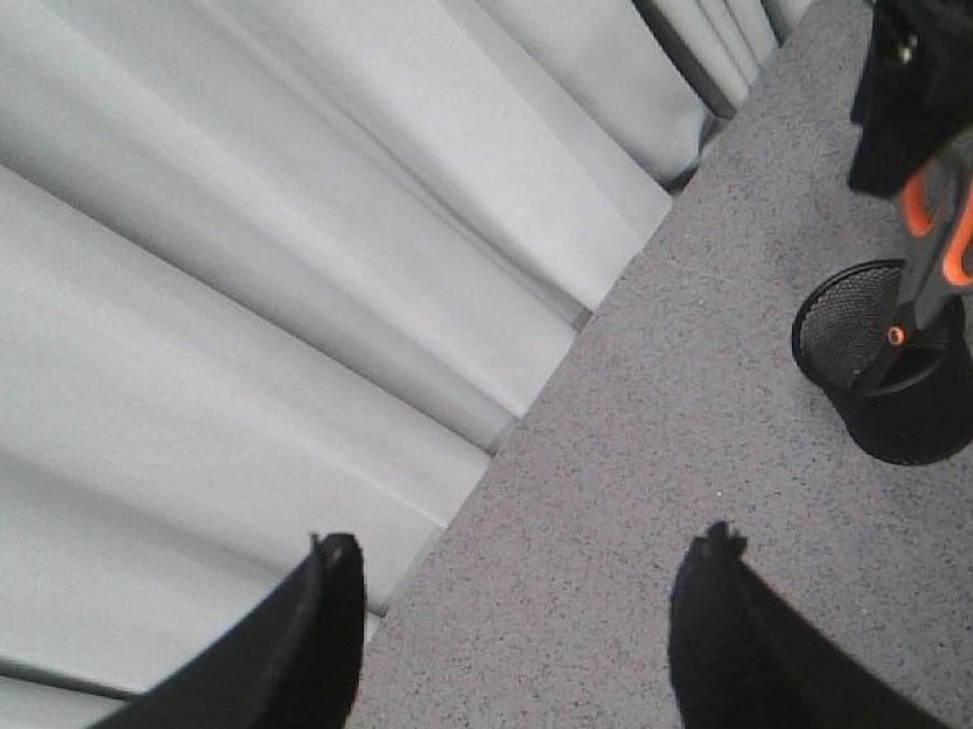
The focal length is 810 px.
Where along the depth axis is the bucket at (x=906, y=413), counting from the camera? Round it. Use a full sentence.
The range from the camera to the bucket at (x=906, y=413) is 44 cm.
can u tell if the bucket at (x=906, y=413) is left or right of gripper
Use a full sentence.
To line up with the bucket at (x=906, y=413), the gripper must shift right.
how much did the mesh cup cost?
can't tell from a photo
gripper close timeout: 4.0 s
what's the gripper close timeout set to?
4.0 s
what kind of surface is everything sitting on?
It's a grey, speckled flat surface next to a pale curtain.
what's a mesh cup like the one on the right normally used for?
holding pens and desk tools
